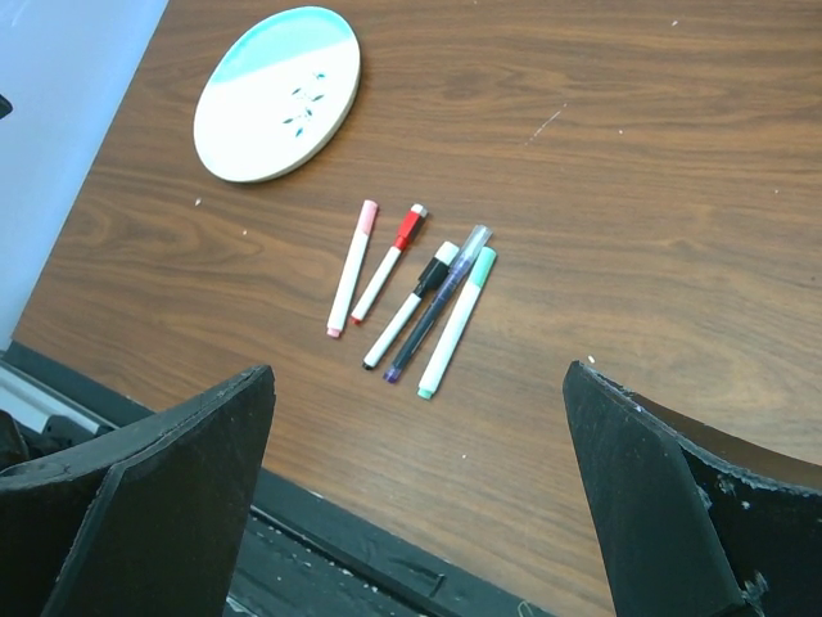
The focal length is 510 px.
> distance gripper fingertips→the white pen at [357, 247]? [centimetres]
30.2
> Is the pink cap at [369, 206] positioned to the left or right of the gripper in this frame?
left
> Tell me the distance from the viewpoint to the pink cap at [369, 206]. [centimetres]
44.2
